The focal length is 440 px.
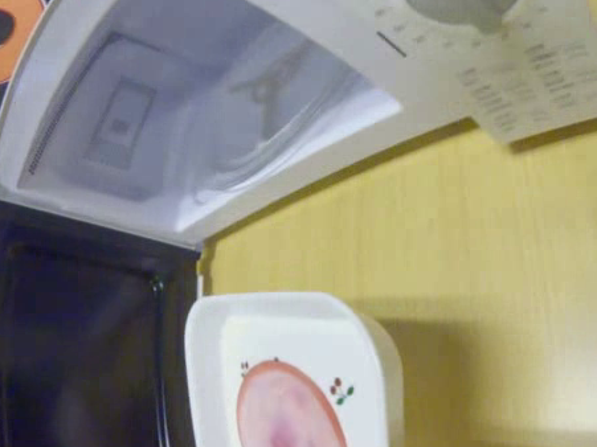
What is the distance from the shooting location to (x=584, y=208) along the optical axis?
18.0 centimetres

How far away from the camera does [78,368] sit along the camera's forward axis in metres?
0.315

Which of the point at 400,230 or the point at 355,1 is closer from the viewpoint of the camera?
the point at 355,1

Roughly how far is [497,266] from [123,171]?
0.346m

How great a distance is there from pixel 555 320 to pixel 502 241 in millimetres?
58

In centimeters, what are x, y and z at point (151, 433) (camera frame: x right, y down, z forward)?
(-14.0, 19.8, 31.7)

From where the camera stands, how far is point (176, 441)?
12.64 inches

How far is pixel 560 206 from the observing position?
0.626 ft

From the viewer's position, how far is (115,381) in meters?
0.327

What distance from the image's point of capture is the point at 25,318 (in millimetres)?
306

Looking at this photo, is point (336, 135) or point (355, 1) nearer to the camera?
point (355, 1)

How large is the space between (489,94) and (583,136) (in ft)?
0.240

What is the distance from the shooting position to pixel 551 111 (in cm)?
17.4

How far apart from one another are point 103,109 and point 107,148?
49 mm

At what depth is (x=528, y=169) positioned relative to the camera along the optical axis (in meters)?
0.212

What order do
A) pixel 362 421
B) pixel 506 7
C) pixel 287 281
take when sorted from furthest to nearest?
pixel 287 281
pixel 362 421
pixel 506 7

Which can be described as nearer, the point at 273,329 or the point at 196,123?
the point at 273,329

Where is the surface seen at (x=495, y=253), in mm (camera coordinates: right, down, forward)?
(106, 15, 211)

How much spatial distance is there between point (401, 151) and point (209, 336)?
0.187 m

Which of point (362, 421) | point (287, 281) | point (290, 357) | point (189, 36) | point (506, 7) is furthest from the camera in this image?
point (189, 36)

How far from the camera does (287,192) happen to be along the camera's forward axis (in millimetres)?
344

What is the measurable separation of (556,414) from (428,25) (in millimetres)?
201

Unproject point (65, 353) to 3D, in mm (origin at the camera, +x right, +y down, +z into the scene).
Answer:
(-209, 112, 314)
